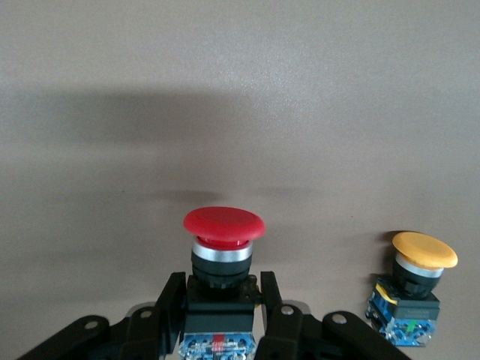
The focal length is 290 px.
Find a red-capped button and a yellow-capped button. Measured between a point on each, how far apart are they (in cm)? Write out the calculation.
Red-capped button: pixel (223, 228), depth ≈ 12.7 cm
Yellow-capped button: pixel (421, 249), depth ≈ 18.8 cm
Difference in the image plane ≈ 12.7 cm
Depth difference = 18.8 − 12.7 = 6.1 cm
Straight-line distance = √(difference in the image plane² + depth difference²) = √(12.7² + 6.1²) = 14.1 cm
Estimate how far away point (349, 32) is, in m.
0.17
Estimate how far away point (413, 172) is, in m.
0.20
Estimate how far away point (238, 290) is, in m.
0.14
